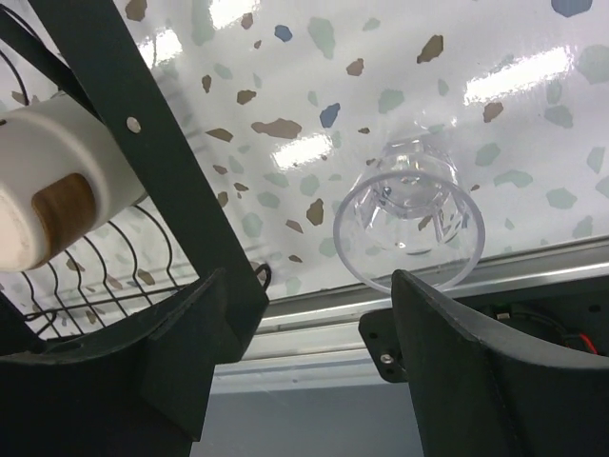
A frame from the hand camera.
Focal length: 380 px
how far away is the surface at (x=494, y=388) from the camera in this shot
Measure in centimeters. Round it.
Close to 7 centimetres.
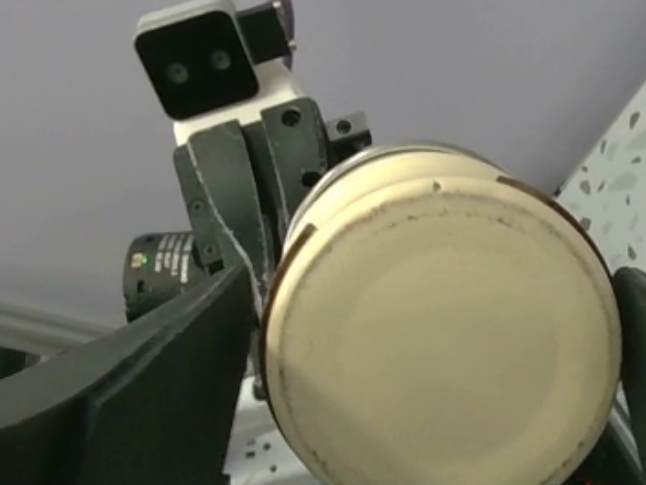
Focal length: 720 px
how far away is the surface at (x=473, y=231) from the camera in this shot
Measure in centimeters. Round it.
Close to 12 centimetres.
